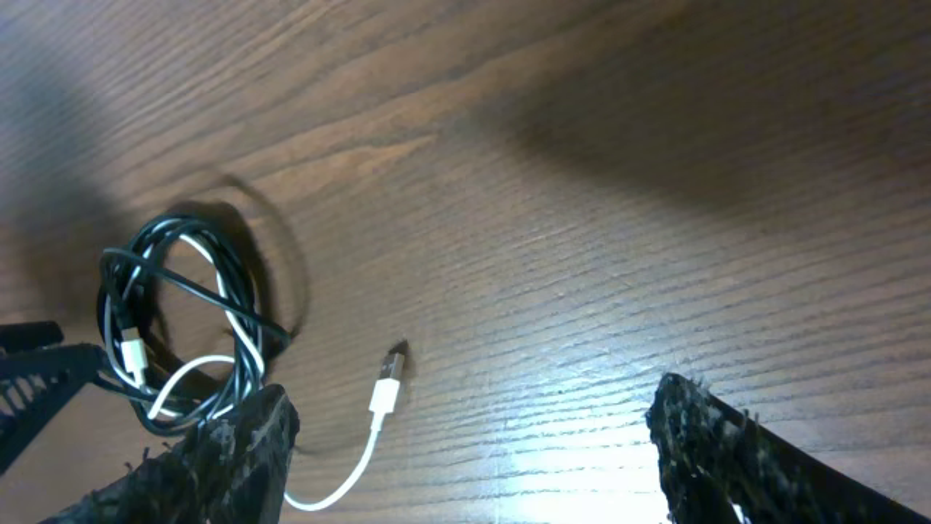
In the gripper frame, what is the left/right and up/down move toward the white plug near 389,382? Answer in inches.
1.3in left / 2.8in down.
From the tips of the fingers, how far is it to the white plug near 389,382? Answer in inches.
5.2in.
